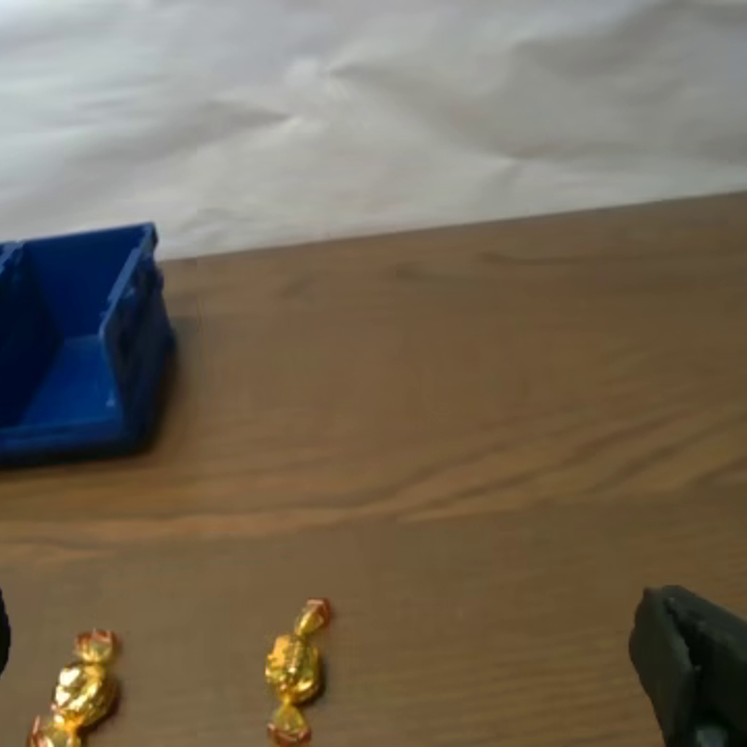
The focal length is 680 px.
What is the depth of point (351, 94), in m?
0.520
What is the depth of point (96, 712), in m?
0.255
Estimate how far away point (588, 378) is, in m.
0.401
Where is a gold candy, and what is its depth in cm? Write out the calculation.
Pixel: (295, 677)
Opposite edges: (267, 668), (323, 675)
Span in the image = √((323 - 267)² + (675 - 668)²) = 56 px
True span ≈ 2.1 cm
Distance from the camera = focal length × true span / span in the image = 680 × 2.1 / 56 = 25.5 cm
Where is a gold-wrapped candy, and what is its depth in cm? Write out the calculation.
Pixel: (88, 683)
Opposite edges: (58, 683), (110, 709)
Span in the image = √((110 - 58)² + (709 - 683)²) = 58 px
True span ≈ 2.3 cm
Distance from the camera = focal length × true span / span in the image = 680 × 2.3 / 58 = 27.0 cm
